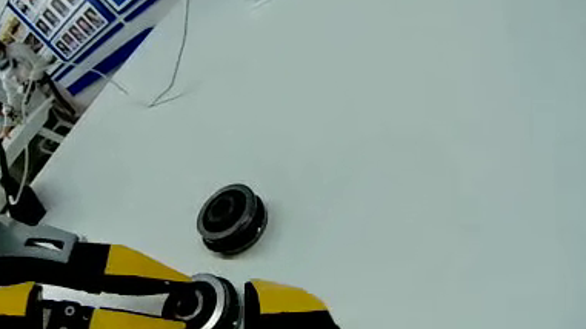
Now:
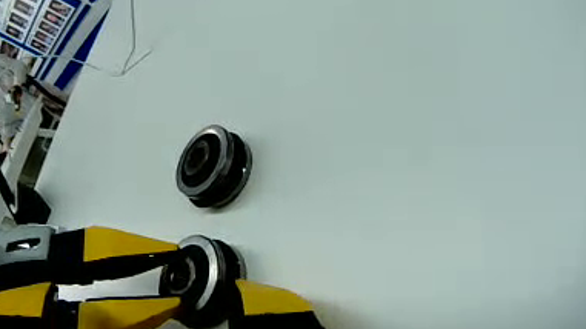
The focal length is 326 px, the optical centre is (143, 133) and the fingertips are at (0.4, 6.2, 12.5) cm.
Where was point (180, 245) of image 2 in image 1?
[193, 278]
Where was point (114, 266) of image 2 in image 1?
[129, 284]
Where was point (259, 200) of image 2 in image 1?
[269, 256]
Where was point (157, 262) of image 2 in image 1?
[169, 288]
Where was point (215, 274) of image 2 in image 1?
[220, 310]
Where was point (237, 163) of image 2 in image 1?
[255, 222]
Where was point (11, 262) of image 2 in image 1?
[28, 256]
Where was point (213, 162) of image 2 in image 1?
[236, 216]
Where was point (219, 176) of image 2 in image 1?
[238, 229]
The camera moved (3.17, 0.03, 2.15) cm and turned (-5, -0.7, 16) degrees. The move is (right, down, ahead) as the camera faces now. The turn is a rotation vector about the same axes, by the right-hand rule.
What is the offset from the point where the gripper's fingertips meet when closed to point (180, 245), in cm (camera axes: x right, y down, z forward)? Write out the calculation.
Same point in image 1: (193, 278)
Lens distortion: too large to triangulate
Depth by eye ≈ 15.0 cm
Right of the camera ≈ 1.8 cm
Down from the camera ≈ 5.4 cm
Offset = (right, down, depth) − fingertips = (1.8, 5.4, 15.0) − (0.4, 6.2, 12.5) = (1.4, -0.8, 2.5) cm
Would the fingertips close on that exact spot? no
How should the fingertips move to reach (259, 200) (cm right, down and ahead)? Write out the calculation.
Same point in image 1: (269, 256)
Lens distortion: too large to triangulate
Depth by eye ≈ 14.8 cm
Right of the camera ≈ 5.6 cm
Down from the camera ≈ 3.3 cm
Offset = (right, down, depth) − fingertips = (5.6, 3.3, 14.8) − (0.4, 6.2, 12.5) = (5.2, -2.9, 2.3) cm
Would the fingertips close on that exact spot? no
